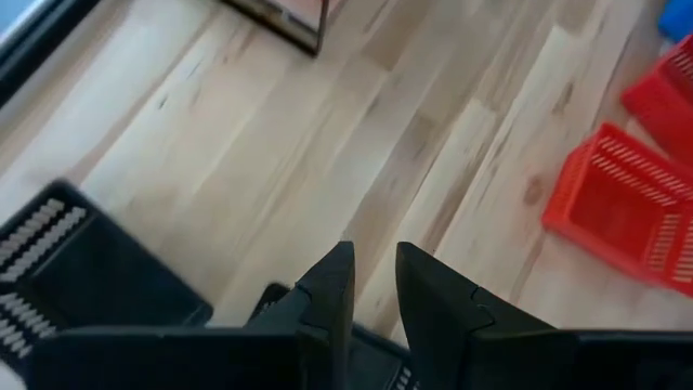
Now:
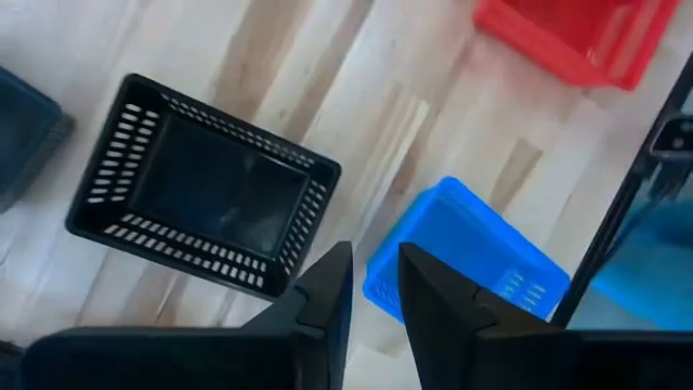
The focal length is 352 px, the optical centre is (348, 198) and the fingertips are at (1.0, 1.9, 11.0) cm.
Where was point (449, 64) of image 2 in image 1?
[523, 258]
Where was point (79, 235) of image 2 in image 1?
out of view
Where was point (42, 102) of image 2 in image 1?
[190, 294]
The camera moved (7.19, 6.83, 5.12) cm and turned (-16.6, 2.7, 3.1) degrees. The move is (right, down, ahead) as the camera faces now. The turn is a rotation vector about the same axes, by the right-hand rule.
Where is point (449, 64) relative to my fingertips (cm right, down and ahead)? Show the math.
In image 1: (523, 258)
Lens distortion: small
With the camera's turn undone = (523, 258) rotated by (16.6, -2.7, -3.1) degrees = (502, 146)
Parallax in y = 146 − 64 = 82 px
Pixels from centre = 146 − 198 = -52 px
Depth = (focal length × move down − pixels from centre × move ahead) / parallax = (352 × 6.83 − (-52) × 5.12) / 82 = (2404.16 − (-266.24)) / 82 = 2670.4 / 82 = 32.6 cm
Right of the camera = (x − centre x) × depth / focal length = (449 − 348) × 32.6 / 352 = 9.4 cm
Down from the camera = (y − centre y) × depth / focal length = (64 − 198) × 32.6 / 352 = -12.4 cm
Offset = (right, down, depth) − fingertips = (9.4, -12.4, 32.6) − (1.0, 1.9, 11.0) = (8.4, -14.3, 21.6) cm
Between the fingers? no
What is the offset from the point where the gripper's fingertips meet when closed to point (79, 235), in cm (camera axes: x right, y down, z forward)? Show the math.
In image 1: out of view, so can't triangulate
Depth ≈ 22.4 cm
Right of the camera ≈ -17.4 cm
Down from the camera ≈ 2.4 cm
Offset = (right, down, depth) − fingertips = (-17.4, 2.4, 22.4) − (1.0, 1.9, 11.0) = (-18.4, 0.5, 11.4) cm
Between the fingers? no
